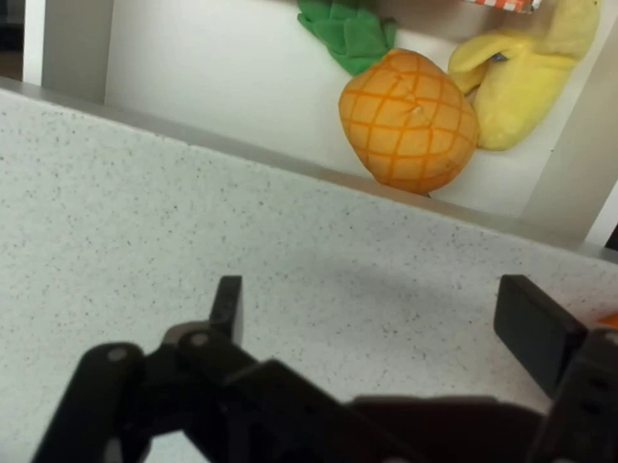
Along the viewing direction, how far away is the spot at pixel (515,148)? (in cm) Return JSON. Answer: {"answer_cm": 37.9}
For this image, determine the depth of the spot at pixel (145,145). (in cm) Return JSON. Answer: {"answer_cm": 24.1}
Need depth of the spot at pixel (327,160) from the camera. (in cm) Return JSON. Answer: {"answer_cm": 39.9}
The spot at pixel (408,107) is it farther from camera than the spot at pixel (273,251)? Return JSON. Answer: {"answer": true}
